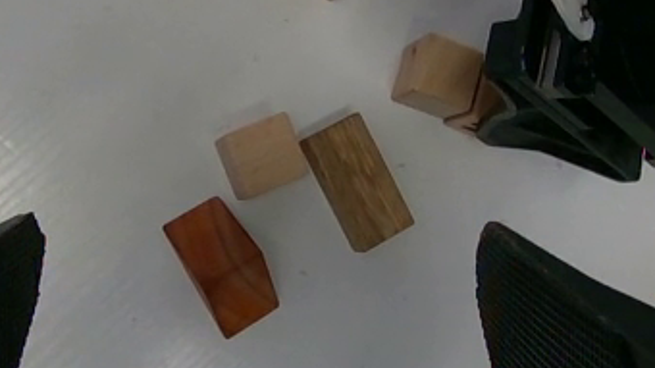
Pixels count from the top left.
- To crop this photo so the oak cuboid is cut out but the reddish block @ (x=220, y=268) stays in, which side should be trimmed: right or left?
= right
- One person says the reddish block @ (x=220, y=268) is left of the oak cuboid in the camera view; another says right. Which word did the mistaken person use: left or right?
= right
